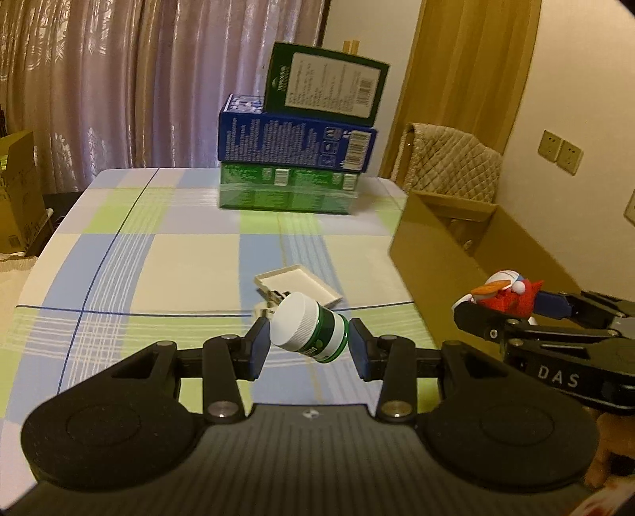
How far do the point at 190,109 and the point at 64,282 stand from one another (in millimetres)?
1209

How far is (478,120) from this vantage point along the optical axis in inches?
30.47

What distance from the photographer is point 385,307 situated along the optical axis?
0.416 metres

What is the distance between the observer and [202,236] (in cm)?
47.0

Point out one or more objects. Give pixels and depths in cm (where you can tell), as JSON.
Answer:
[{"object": "checked tablecloth", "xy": [166, 262], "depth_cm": 40.5}, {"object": "white cap", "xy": [307, 330], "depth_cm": 13.8}, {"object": "white lid tray", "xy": [296, 285]}, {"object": "open cardboard box", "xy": [444, 253], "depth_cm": 35.4}]

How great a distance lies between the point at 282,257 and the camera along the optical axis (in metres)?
0.466

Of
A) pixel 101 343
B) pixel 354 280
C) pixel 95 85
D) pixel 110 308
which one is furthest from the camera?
pixel 95 85

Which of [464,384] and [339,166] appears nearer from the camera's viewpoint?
[464,384]

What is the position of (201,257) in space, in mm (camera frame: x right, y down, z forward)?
(-167, 8, 428)

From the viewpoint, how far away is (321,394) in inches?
11.43

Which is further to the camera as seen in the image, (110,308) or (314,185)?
(314,185)

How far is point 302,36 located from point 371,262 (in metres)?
1.282

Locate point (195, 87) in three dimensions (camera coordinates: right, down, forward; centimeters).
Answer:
(-55.7, -79.3, 118.5)

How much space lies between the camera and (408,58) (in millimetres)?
629

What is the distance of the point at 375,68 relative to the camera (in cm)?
43.1

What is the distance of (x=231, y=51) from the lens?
1.125m

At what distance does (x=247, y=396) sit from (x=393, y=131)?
0.733 meters

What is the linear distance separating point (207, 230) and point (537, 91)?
1.104 m
